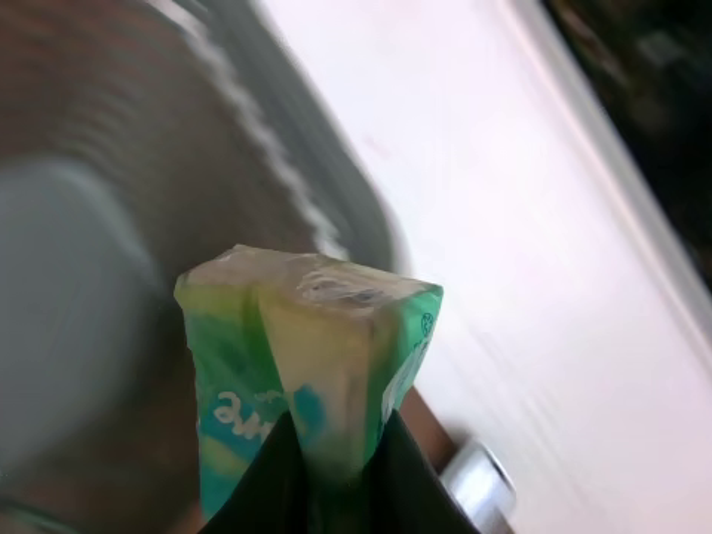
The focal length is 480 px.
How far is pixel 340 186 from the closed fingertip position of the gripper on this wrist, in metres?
0.253

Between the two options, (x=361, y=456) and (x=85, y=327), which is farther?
(x=85, y=327)

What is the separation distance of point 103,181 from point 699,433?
0.685 metres

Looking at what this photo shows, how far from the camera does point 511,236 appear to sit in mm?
539

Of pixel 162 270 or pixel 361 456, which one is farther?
pixel 162 270

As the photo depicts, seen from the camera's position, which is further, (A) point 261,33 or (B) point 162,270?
(B) point 162,270

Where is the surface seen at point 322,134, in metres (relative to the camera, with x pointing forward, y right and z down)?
(0.336, -0.024, -0.093)

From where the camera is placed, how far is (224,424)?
0.109 meters

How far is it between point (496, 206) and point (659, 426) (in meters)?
0.316

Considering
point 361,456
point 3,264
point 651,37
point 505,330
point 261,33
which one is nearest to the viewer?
point 361,456

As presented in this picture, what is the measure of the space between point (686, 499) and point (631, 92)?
2.216 m

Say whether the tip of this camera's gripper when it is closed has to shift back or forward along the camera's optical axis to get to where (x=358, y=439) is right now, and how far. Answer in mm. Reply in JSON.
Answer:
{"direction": "back", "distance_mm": 18}

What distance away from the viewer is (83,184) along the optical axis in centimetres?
45.2

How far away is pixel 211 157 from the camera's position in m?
0.383

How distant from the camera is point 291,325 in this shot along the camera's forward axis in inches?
3.22

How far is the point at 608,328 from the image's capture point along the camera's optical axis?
21.12 inches

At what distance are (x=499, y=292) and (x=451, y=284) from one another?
57 mm

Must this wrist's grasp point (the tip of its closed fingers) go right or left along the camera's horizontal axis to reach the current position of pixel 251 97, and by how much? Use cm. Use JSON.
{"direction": "left", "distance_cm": 6.9}

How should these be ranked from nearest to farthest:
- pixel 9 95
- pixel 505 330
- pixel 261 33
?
pixel 261 33 → pixel 9 95 → pixel 505 330

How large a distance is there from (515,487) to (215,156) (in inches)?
25.40

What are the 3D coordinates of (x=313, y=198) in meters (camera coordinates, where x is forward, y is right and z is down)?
(0.345, -0.031, -0.049)

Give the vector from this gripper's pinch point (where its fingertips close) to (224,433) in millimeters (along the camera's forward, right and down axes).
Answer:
(15, -24, 5)

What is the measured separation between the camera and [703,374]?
1.683 feet

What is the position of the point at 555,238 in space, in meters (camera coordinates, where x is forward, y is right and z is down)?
(0.517, 0.208, -0.030)

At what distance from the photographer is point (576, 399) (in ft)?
1.969

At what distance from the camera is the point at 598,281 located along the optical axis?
20.37 inches

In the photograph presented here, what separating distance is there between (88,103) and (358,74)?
0.910 ft
